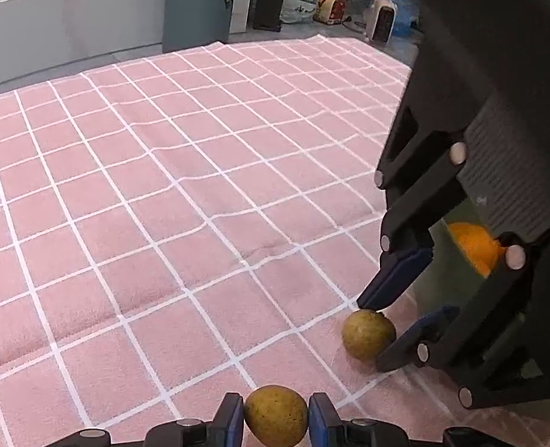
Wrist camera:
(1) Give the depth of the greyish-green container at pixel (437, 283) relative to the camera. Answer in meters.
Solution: approximately 0.198 meters
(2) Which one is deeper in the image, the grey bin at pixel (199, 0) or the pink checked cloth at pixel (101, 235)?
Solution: the grey bin
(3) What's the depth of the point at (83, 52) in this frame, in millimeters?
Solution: approximately 1452 millimeters
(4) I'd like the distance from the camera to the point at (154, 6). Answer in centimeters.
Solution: approximately 150.3 centimeters
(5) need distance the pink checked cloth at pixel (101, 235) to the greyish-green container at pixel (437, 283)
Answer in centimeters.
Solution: approximately 19.5 centimeters
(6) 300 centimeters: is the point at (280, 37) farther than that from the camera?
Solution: nope
